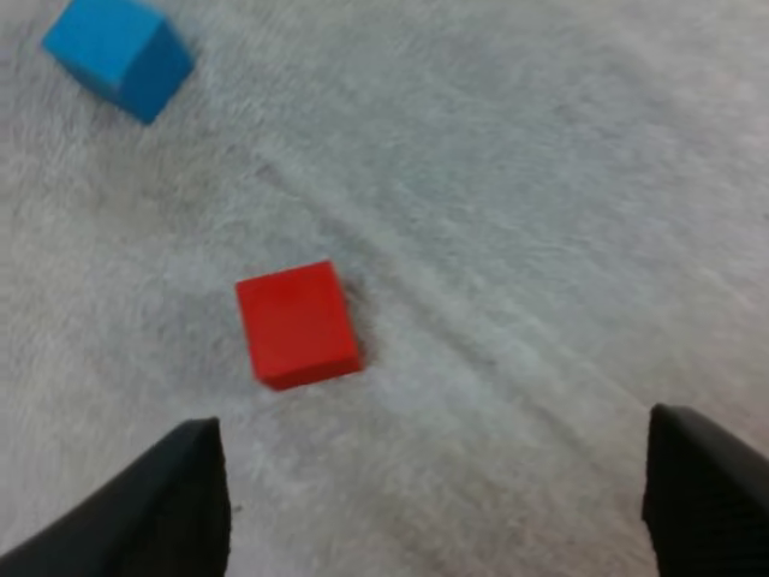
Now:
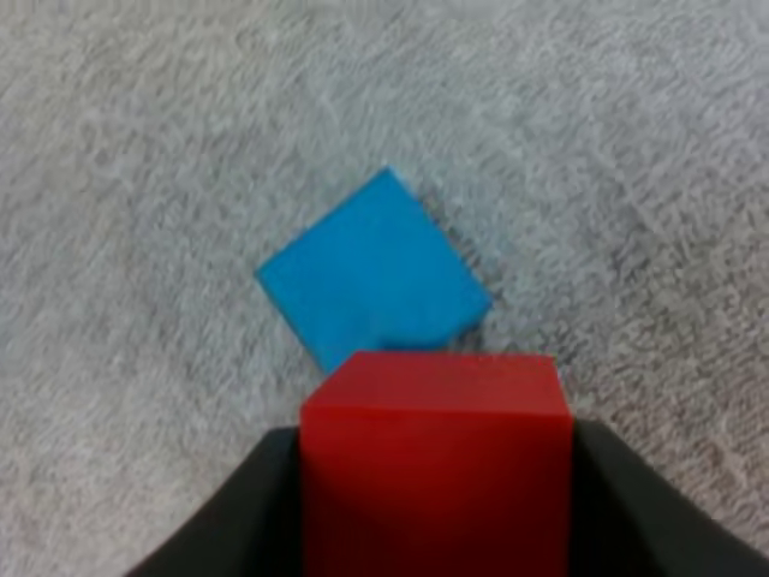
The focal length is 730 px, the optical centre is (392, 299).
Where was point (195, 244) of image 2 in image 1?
[36, 104]
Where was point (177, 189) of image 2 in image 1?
[18, 81]
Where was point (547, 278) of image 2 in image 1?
[236, 57]
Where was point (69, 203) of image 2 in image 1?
out of view
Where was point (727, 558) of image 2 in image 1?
on the gripper
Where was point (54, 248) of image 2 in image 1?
out of view
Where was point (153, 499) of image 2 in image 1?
[49, 239]
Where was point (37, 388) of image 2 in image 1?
out of view
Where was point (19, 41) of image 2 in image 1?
out of view
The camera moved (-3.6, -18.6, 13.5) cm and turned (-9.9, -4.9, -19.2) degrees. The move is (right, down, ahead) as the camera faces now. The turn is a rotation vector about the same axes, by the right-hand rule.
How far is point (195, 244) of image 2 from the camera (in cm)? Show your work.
Match in image 1: (36, 104)
Lens distortion: small
With the camera's turn undone = (36, 104) rotated by (9.9, 4.9, 19.2) degrees = (193, -131)
Shift in y = -131 - 244 = -375 px
Pixels from centre = -131 - 299 = -430 px
Depth = (focal length · move down - pixels from centre · move ahead) / shift = (730 · (-18.6) - (-430) · 13.5) / (-375) = (-13578 - (-5805)) / (-375) = -7773 / (-375) = 20.7 cm
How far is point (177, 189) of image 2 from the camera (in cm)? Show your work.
Match in image 1: (18, 81)
Lens distortion: small
With the camera's turn undone = (18, 81) rotated by (9.9, 4.9, 19.2) degrees = (182, -162)
Shift in y = -162 - 189 = -351 px
Pixels from centre = -162 - 299 = -461 px
Depth = (focal length · move down - pixels from centre · move ahead) / shift = (730 · (-18.6) - (-461) · 13.5) / (-351) = (-13578 - (-6223.5)) / (-351) = -7354.5 / (-351) = 21.0 cm
